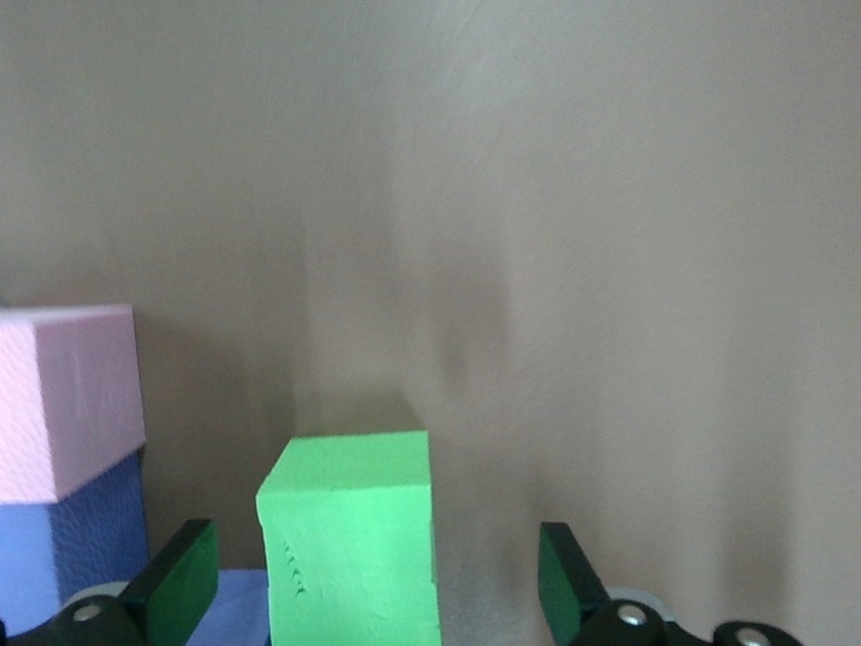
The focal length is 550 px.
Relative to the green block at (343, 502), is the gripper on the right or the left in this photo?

Right

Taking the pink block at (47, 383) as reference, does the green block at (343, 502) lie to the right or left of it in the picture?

Right

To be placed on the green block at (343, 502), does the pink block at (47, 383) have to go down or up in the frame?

Down

